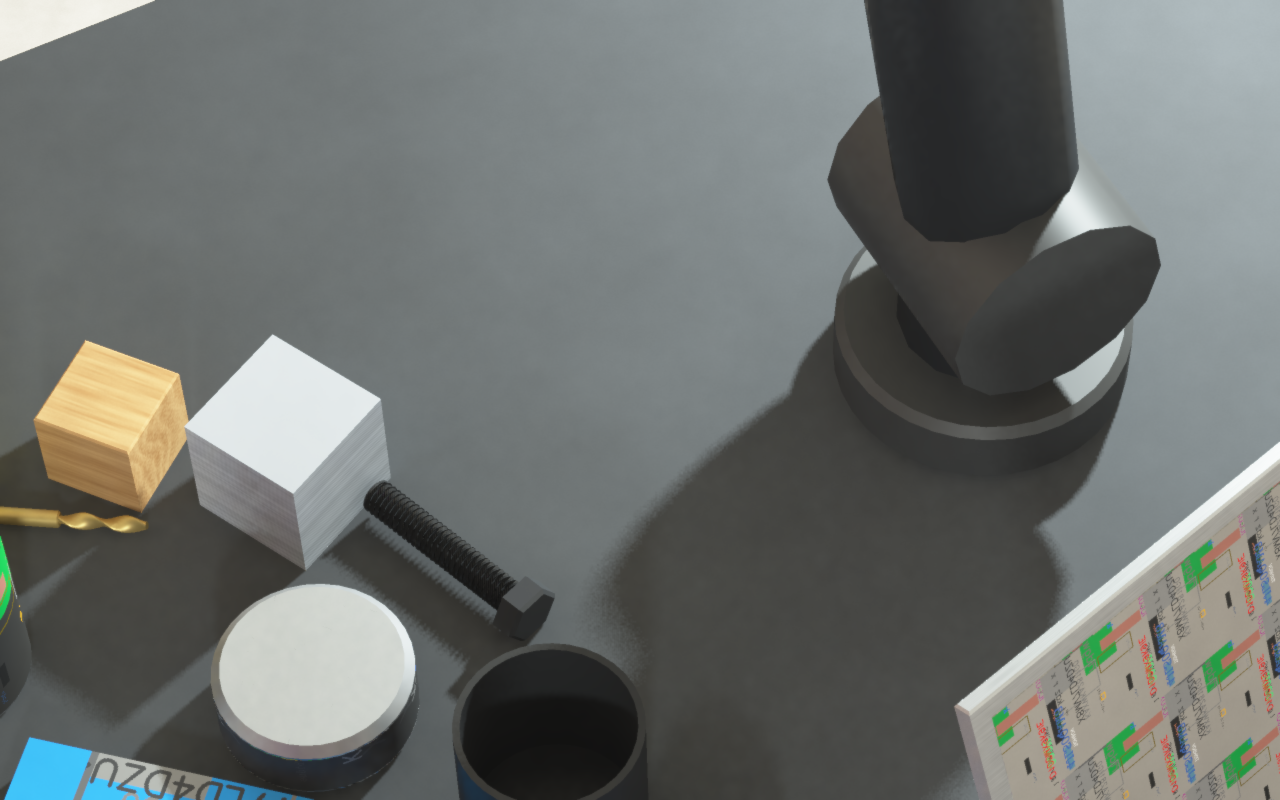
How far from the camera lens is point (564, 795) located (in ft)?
5.157

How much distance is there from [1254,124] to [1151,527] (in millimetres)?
235

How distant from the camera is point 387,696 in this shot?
1565 mm

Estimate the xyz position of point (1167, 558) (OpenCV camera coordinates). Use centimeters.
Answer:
(19.3, 5.8, 139.0)

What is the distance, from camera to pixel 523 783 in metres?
1.575

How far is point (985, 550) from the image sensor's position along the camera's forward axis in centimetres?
164.3

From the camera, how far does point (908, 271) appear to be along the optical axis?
159.6 cm

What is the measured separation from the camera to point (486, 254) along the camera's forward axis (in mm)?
1742

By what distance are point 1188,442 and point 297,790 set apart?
421mm

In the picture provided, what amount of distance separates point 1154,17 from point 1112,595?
1.680ft

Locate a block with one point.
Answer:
[112,426]

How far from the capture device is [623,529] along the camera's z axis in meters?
1.653

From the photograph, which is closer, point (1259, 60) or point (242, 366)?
point (242, 366)

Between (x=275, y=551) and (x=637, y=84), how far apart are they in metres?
0.305

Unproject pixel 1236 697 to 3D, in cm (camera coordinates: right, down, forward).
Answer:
(22.8, 11.4, 145.1)

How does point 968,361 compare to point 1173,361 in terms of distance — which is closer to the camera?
point 968,361

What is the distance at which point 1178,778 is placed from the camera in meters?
1.447

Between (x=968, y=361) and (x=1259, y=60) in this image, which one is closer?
(x=968, y=361)
